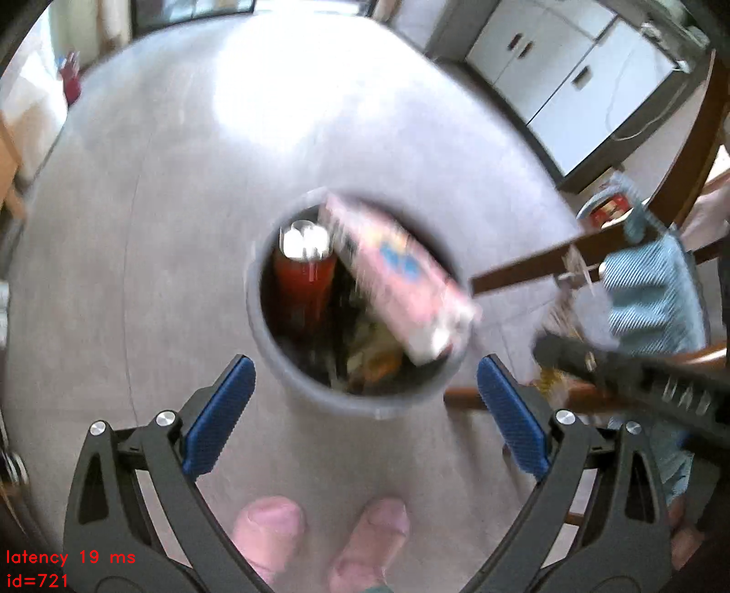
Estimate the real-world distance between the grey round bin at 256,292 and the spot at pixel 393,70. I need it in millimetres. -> The estimated distance from the spot at pixel 393,70 to the grey round bin at 256,292 is 1218 millimetres.
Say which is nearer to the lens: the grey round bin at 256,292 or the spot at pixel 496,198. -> From the camera's viewpoint, the closer of the grey round bin at 256,292 and the spot at pixel 496,198 is the grey round bin at 256,292.
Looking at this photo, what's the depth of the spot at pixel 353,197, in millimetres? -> From the lens, the spot at pixel 353,197 is about 317 millimetres away.
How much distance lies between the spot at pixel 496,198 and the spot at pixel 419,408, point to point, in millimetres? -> The segment joining the spot at pixel 496,198 and the spot at pixel 419,408 has a length of 656 millimetres.
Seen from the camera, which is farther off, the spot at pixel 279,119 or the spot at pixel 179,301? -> Of the spot at pixel 279,119 and the spot at pixel 179,301, the one with the larger depth is the spot at pixel 279,119.
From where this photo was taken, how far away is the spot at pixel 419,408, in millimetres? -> Relative to the camera, the spot at pixel 419,408 sits at a depth of 464 millimetres.
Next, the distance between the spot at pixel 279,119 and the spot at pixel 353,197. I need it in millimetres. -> The direct distance between the spot at pixel 279,119 and the spot at pixel 353,197 works out to 527 millimetres.
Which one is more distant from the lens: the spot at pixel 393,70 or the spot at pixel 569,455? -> Comparing how far the spot at pixel 393,70 and the spot at pixel 569,455 are from the camera, the farther is the spot at pixel 393,70.
